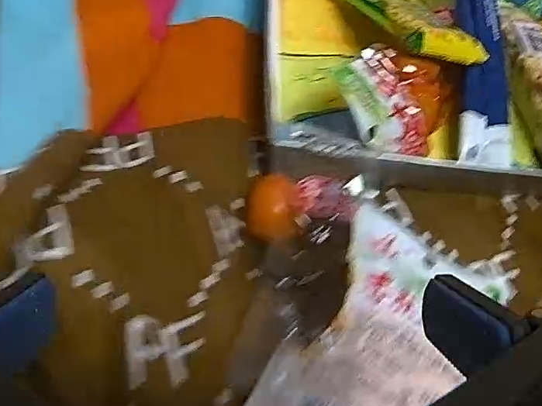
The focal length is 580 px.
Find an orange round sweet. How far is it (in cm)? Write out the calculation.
Position in the image: (272, 195)
Endpoints: (246, 208), (297, 208)
Apparent span = 297 - 246 = 51 px
Physical span ≈ 2.3 cm
Depth = focal length · physical span / apparent span = 580 · 2.3 / 51 = 26.2 cm
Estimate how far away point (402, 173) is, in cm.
29.6
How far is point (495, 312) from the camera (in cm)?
10.0
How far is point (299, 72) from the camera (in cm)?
34.9
